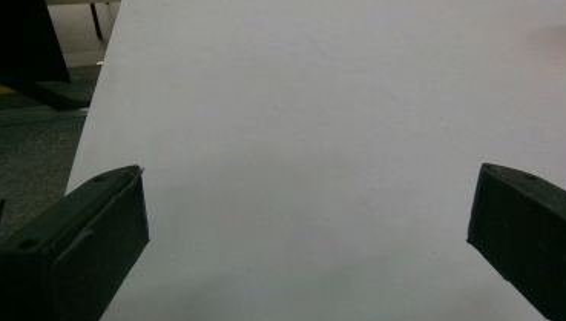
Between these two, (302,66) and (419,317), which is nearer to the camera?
(419,317)

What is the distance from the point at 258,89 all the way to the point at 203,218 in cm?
9.7

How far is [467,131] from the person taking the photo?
7.76 inches

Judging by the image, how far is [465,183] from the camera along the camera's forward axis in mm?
169

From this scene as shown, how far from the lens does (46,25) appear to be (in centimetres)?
105.2

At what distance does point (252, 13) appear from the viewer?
27.9cm

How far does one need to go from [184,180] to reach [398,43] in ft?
0.662

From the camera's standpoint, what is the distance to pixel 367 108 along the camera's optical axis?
204mm

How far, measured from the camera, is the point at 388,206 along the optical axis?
0.155 m

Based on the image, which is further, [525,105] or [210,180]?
[525,105]

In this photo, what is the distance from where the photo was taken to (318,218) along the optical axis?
0.148 m

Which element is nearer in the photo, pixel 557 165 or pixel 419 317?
pixel 419 317

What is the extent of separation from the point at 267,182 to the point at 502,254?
0.099 m

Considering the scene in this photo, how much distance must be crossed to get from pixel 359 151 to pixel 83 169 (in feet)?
0.452

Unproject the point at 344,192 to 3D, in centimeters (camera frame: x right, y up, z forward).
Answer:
(2.9, -1.5, 15.9)

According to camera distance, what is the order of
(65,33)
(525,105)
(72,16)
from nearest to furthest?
(525,105)
(65,33)
(72,16)

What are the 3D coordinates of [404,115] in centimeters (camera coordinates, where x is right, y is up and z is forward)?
(7.3, 2.7, 20.2)

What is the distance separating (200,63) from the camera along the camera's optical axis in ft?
0.729

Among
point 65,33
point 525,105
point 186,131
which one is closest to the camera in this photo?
point 186,131

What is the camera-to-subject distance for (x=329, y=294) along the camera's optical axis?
0.413 ft

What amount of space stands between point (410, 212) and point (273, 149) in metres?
0.072

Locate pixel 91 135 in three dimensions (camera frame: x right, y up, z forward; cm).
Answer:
(-10.0, 1.3, 17.0)

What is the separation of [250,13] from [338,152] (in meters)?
0.169
